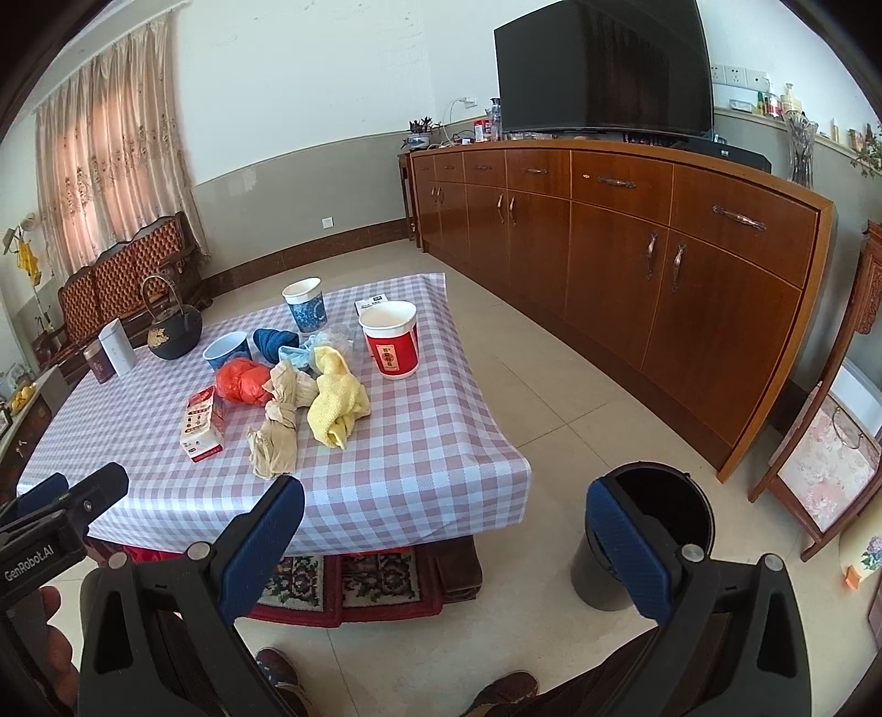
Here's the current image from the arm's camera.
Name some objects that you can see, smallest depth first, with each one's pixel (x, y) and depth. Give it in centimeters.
- beige cloth: [273, 447]; 30.9 cm
- red and white carton: [202, 437]; 32.1 cm
- yellow cloth: [342, 400]; 32.1 cm
- red paper cup: [389, 327]; 36.2 cm
- red plastic bag: [241, 379]; 38.3 cm
- dark blue cloth: [268, 341]; 46.6 cm
- blue paper cup: [304, 299]; 49.5 cm
- blue paper cup: [229, 346]; 49.5 cm
- black trash can: [666, 493]; 50.7 cm
- black teapot: [172, 333]; 52.8 cm
- brown wooden cabinet: [616, 260]; 85.4 cm
- brown wooden cabinet: [538, 224]; 111.9 cm
- brown wooden cabinet: [487, 206]; 138.5 cm
- brown wooden cabinet: [450, 197]; 167.6 cm

